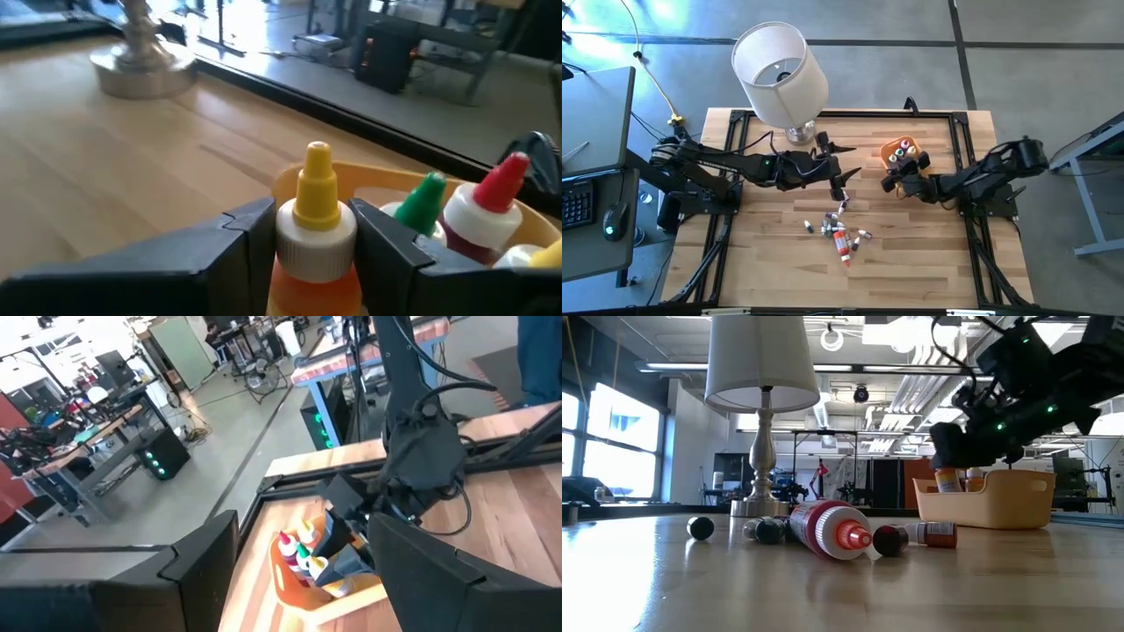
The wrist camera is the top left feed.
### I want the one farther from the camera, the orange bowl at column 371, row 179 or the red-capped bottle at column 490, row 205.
The orange bowl.

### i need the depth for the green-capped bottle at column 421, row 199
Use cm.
11.1 centimetres.

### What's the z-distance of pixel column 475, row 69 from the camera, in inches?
99.6 inches.

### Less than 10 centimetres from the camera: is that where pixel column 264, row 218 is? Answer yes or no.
Yes.

